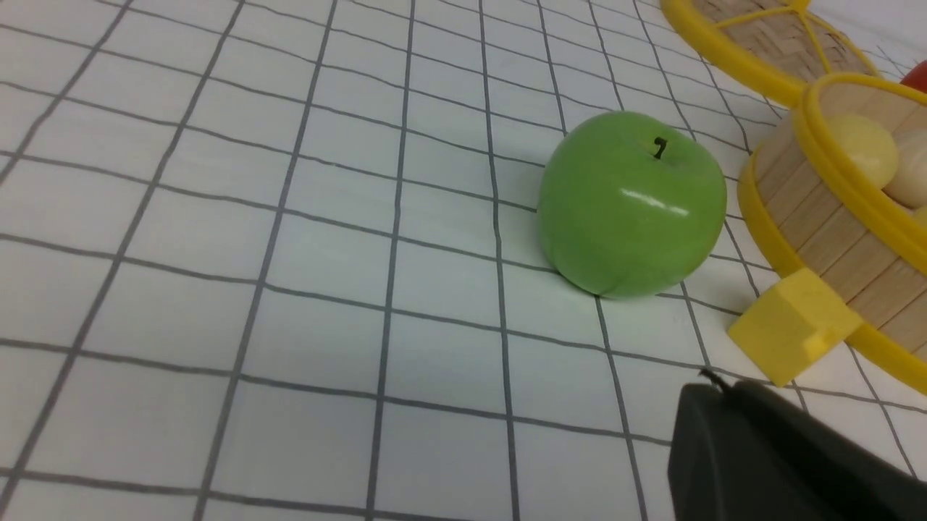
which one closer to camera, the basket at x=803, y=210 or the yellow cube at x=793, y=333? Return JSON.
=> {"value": "yellow cube"}
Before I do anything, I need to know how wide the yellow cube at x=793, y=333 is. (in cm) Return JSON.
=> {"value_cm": 4.8}
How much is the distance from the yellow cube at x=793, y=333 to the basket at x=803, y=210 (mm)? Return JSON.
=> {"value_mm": 93}
